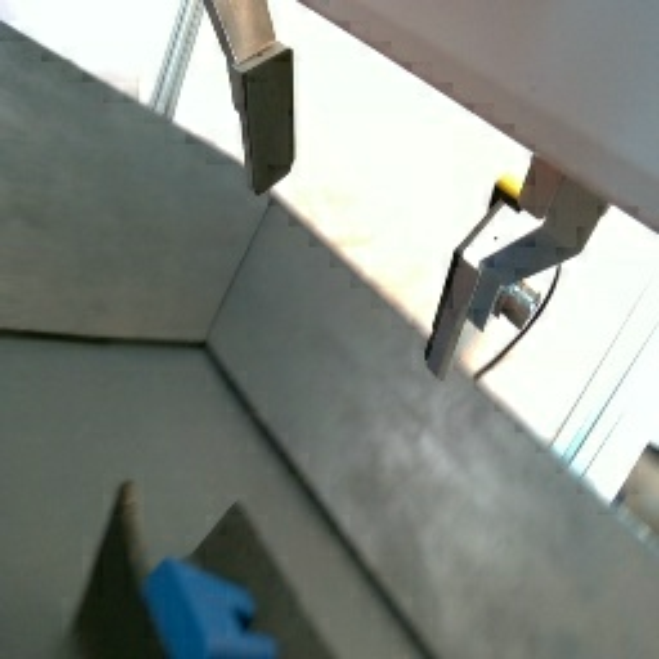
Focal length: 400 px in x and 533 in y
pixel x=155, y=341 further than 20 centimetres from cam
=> Yes.
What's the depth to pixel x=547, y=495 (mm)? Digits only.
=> 390
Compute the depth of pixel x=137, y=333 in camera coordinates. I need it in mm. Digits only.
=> 425
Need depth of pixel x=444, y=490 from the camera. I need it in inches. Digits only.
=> 15.6
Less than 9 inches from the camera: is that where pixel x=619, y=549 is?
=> No.
